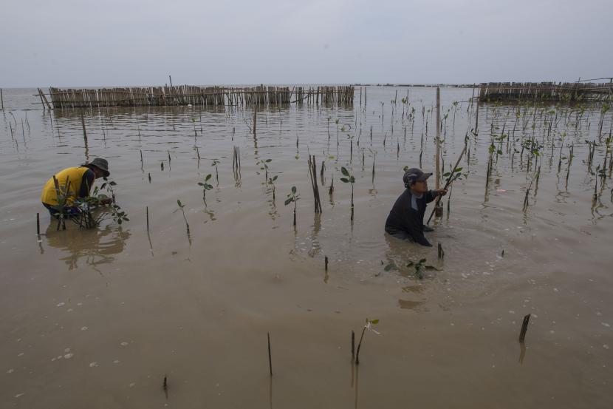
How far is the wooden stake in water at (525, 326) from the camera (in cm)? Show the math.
Edges: (527, 313), (520, 342)
True size ~ 22.2 cm
Apparent size = sqrt((527 - 520)**2 + (342 - 313)**2) = 30 px
Focal length ~ 390 px
Distance from the camera = focal length * true size / apparent size = 390 * 22.2 / 30 = 288.6 cm
